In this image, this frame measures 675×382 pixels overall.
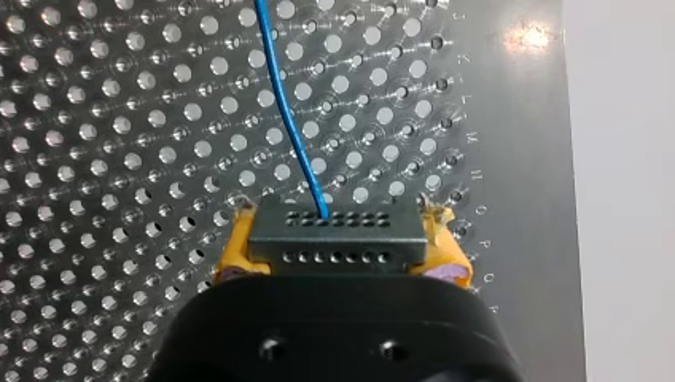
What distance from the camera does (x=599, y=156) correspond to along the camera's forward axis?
11.61 inches

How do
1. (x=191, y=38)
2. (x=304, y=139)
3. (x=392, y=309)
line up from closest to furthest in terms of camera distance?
(x=392, y=309) → (x=191, y=38) → (x=304, y=139)

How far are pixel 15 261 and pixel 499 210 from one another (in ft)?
0.970

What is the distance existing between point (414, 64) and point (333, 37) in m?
0.048

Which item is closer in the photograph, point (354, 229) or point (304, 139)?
point (354, 229)

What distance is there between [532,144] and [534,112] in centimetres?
1.8

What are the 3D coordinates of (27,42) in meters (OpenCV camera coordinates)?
(-0.168, -0.087, 0.258)

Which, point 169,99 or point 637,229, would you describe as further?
point 637,229

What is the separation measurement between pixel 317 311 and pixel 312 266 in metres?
0.034

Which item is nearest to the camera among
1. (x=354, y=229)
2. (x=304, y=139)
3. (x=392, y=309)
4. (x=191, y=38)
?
(x=392, y=309)

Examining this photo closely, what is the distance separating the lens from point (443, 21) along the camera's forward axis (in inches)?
10.46

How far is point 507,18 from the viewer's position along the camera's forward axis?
10.38 inches

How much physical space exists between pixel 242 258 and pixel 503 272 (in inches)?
8.90

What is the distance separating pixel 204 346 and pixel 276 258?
0.042 meters

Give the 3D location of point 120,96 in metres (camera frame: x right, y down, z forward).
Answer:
(-0.123, -0.061, 0.270)

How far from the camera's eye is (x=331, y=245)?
0.367ft

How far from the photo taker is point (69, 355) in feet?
1.011

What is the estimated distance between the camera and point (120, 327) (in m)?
0.305

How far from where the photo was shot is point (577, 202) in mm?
300

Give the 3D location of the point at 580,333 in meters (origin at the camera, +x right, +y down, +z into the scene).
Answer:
(0.153, 0.082, 0.307)

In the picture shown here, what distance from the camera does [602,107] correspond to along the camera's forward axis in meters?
0.288

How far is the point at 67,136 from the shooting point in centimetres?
27.4

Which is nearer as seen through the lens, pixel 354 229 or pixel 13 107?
pixel 354 229
